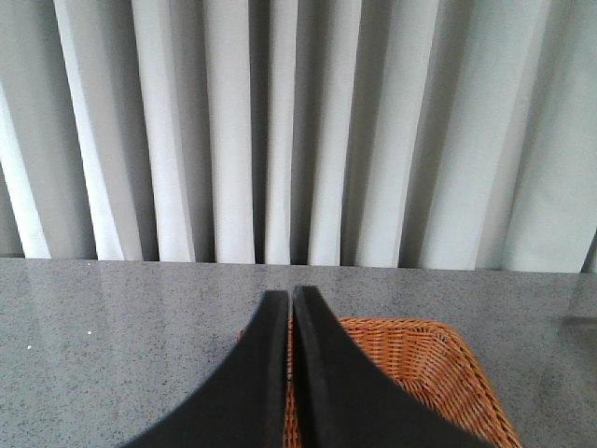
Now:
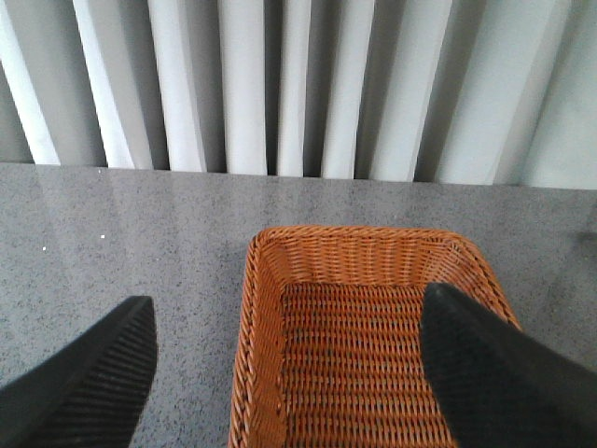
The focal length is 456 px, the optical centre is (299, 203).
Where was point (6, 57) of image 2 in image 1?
[5, 158]
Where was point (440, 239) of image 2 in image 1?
[426, 329]
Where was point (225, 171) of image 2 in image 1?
[213, 260]
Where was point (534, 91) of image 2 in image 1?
[504, 181]
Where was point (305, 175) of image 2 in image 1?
[292, 263]
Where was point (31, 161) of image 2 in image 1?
[21, 255]
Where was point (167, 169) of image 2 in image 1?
[156, 260]
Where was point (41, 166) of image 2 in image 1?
[31, 260]
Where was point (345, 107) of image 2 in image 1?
[329, 198]
